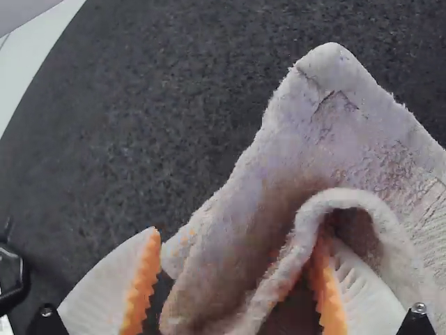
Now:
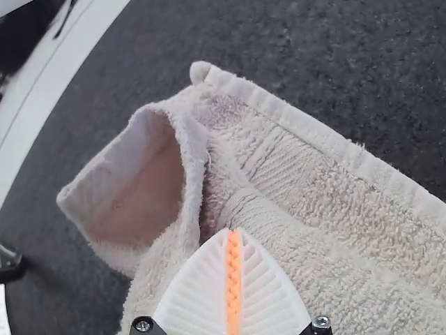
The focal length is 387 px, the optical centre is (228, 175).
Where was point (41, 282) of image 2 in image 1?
[53, 296]
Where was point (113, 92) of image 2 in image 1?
[131, 57]
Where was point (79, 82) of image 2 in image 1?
[75, 37]
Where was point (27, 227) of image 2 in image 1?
[21, 219]
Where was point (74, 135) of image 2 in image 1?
[76, 108]
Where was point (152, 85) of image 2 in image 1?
[193, 56]
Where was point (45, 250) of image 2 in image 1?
[53, 257]
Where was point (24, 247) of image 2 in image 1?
[20, 244]
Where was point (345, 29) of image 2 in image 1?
out of view
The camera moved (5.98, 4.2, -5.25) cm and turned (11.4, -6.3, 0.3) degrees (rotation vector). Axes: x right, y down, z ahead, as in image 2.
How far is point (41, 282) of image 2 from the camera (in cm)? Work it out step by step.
Match in image 1: (53, 296)
Lens distortion: too large to triangulate
Estimated depth ≈ 27.7 cm
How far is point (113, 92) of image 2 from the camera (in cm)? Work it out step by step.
Match in image 1: (131, 57)
Lens distortion: too large to triangulate
Estimated depth ≈ 31.0 cm
